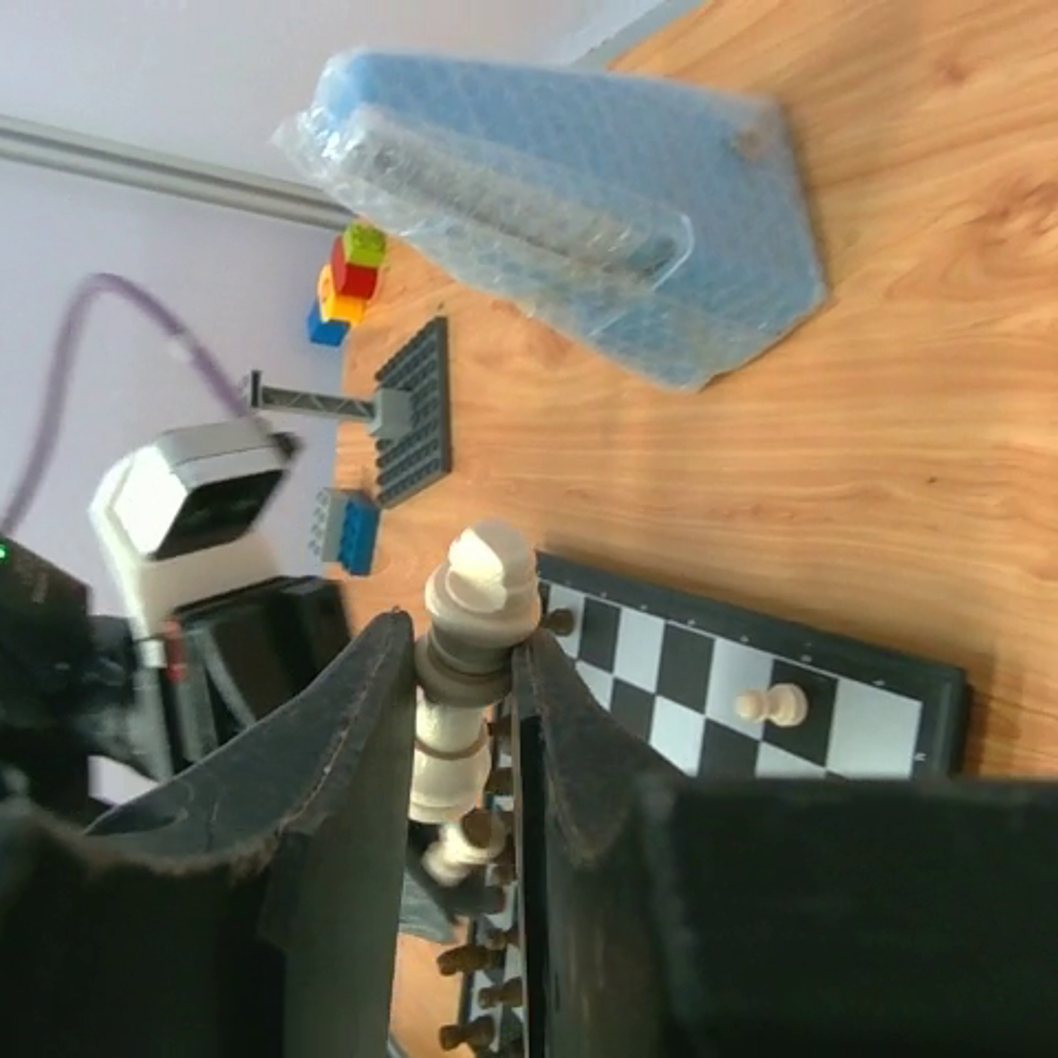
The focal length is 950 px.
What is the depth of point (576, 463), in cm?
56.9
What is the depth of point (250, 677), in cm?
30.0
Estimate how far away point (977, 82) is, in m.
0.344
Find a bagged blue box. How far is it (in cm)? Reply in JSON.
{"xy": [591, 188], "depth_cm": 36.5}
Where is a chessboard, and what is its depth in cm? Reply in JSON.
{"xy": [671, 649], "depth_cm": 44.5}
